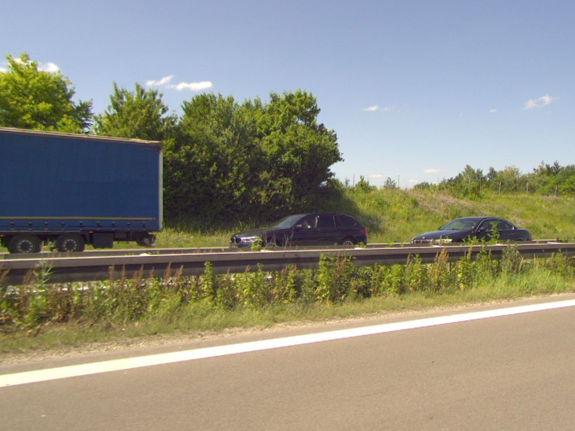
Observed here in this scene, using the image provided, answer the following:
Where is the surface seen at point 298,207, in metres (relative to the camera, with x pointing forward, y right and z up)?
(34.65, 0.80, 0.53)

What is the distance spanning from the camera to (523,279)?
9365mm

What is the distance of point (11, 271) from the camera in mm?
5973

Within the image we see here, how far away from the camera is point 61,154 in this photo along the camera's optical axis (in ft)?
54.1

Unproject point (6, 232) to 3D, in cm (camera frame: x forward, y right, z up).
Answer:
(1610, -895, -52)

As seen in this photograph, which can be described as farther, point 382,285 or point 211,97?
point 211,97

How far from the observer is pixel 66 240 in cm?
1655

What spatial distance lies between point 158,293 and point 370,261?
3.70m

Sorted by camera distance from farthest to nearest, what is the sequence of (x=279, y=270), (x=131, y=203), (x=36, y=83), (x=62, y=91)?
(x=62, y=91) > (x=36, y=83) > (x=131, y=203) > (x=279, y=270)

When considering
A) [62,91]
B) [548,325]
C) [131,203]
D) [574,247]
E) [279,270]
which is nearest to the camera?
[548,325]

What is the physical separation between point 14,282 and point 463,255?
7.68m

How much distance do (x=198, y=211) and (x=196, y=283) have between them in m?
11.5

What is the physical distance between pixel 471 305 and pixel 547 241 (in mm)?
4980

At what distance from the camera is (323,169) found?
36.9m

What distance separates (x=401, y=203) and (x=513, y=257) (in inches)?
1214

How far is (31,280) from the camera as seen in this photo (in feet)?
18.9

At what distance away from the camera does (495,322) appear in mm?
6500

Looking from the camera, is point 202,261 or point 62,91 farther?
point 62,91

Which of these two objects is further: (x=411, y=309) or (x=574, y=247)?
(x=574, y=247)

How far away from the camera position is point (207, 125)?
32959 mm

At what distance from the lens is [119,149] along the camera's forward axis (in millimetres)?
17416

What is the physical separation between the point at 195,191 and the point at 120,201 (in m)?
2.79

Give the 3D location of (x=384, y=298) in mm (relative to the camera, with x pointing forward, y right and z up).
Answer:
(7613, 1472, -1207)
